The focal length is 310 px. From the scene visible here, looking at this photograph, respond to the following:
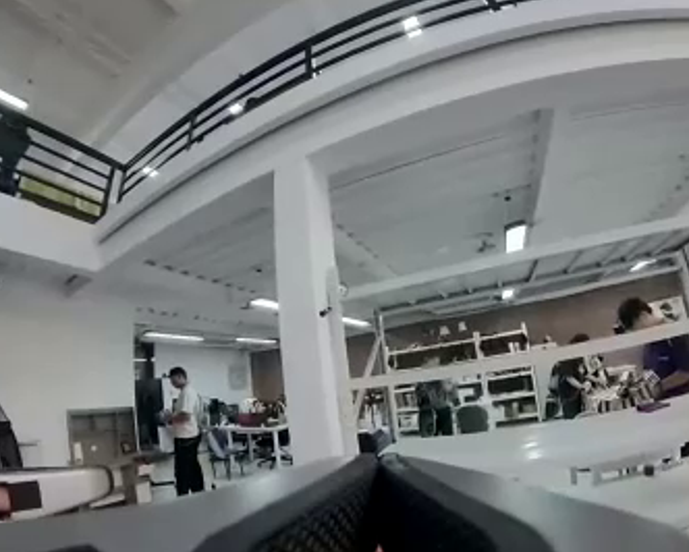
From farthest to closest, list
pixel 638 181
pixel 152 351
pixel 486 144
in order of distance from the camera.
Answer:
pixel 152 351
pixel 638 181
pixel 486 144

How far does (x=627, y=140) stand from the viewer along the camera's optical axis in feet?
6.005

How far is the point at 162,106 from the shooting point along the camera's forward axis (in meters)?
3.743

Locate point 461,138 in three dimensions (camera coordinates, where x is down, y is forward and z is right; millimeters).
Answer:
(-952, 1977, 776)

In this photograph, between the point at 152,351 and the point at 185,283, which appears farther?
the point at 152,351

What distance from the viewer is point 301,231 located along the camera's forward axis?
1569mm

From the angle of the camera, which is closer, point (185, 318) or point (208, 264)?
point (208, 264)

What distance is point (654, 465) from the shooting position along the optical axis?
102.1 centimetres

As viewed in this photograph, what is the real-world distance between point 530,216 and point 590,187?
665 mm

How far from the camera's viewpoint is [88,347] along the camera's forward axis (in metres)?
3.520

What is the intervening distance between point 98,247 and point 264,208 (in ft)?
5.945

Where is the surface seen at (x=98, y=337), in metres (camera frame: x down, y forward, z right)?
(0.754, 3.684, -3.326)

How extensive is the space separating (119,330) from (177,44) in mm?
3678

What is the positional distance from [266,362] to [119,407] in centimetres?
220.6

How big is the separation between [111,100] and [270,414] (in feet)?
16.163

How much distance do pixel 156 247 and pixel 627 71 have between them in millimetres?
3387

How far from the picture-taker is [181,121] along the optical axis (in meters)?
2.859

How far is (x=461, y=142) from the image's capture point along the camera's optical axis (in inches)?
79.02

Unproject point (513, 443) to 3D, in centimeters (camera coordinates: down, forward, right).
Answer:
(80.4, 126.3, 80.8)

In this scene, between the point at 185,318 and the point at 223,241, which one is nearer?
the point at 223,241

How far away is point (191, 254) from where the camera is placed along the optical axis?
324.4 cm

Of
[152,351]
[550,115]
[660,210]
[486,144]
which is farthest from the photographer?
[152,351]

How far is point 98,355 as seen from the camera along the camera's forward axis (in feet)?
11.836
